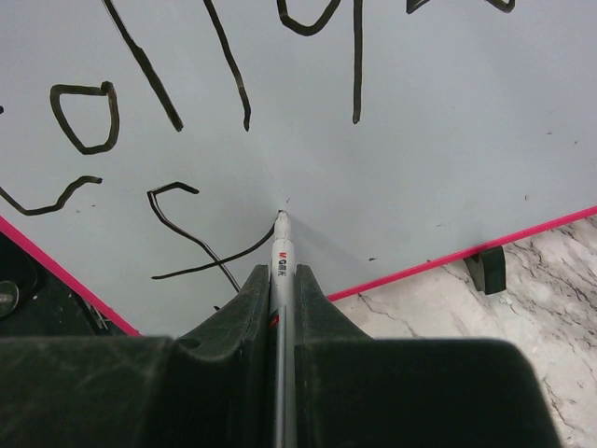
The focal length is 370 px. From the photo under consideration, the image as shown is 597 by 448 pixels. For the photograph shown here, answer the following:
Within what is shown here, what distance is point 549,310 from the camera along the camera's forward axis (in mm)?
228

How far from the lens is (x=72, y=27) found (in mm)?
126

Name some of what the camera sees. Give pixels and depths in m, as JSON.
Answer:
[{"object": "thin white marker pen", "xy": [281, 271], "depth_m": 0.141}]

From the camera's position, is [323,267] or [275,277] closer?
[275,277]

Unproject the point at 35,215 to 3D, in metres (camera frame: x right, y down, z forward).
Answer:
(-0.123, -0.005, 0.168)

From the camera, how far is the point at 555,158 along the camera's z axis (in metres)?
0.188

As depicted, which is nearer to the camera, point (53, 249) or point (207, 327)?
point (207, 327)

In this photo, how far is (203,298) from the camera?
22.0 cm

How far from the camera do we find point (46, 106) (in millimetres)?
140

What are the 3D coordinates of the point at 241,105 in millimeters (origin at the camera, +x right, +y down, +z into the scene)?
(-25, -50, 150)

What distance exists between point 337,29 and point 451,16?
4.4 cm

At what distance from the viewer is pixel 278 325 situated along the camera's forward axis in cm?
11.3

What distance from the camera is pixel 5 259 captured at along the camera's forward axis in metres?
0.308

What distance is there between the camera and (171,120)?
0.150m

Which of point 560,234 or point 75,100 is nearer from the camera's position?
point 75,100

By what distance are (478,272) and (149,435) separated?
0.738 ft

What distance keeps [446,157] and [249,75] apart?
102 millimetres

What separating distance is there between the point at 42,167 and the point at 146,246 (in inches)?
2.30
